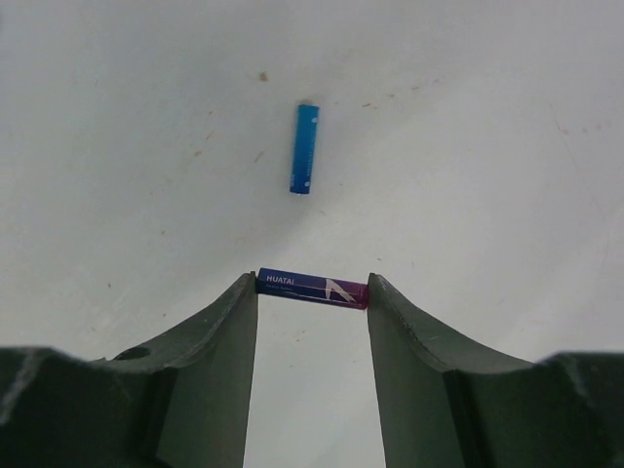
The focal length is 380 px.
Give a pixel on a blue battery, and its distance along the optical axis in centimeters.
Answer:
[305, 148], 18.7 centimeters

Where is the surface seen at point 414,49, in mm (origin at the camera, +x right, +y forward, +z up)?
(53, 203, 101)

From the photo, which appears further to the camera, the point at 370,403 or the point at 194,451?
the point at 370,403

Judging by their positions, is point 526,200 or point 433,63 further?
point 526,200

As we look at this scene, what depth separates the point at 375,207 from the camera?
0.222 metres

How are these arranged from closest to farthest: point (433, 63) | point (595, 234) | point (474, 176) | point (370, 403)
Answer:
point (433, 63)
point (474, 176)
point (370, 403)
point (595, 234)

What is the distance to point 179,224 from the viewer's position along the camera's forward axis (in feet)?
0.603

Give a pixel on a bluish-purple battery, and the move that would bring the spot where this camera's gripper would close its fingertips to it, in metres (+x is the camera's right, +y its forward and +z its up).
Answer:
(312, 289), offset (0.000, 0.004, -0.004)

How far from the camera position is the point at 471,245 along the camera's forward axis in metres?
0.259

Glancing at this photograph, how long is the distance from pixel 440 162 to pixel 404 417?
176 millimetres

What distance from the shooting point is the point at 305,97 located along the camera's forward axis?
0.620 ft

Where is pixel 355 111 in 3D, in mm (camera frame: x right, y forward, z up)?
(21, 201, 66)

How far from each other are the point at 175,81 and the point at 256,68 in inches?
1.45

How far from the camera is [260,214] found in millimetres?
197

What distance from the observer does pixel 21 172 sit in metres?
0.155

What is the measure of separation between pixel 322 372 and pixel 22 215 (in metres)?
0.178

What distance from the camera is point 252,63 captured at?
0.576 ft

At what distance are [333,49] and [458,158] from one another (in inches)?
4.03

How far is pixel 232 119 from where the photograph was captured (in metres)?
0.179
